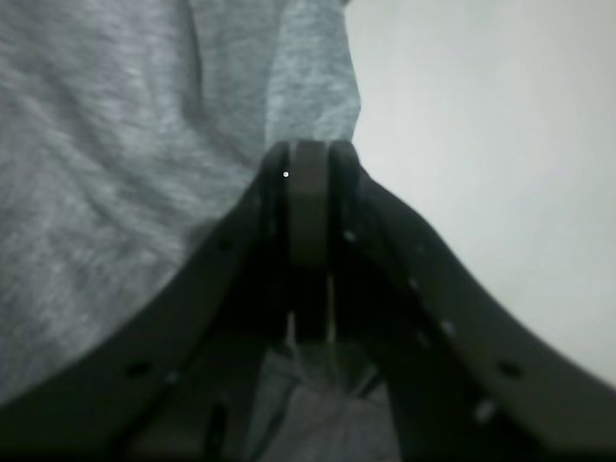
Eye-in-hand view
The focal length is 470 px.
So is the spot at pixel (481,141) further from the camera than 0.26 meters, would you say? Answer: no
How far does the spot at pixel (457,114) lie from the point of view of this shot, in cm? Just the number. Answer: 14.9
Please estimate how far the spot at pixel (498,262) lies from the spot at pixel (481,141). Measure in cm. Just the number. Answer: 4.1
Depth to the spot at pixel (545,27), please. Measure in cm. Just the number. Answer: 14.6
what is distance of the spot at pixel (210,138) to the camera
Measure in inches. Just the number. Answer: 5.7
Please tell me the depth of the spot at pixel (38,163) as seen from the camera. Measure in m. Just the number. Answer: 0.153
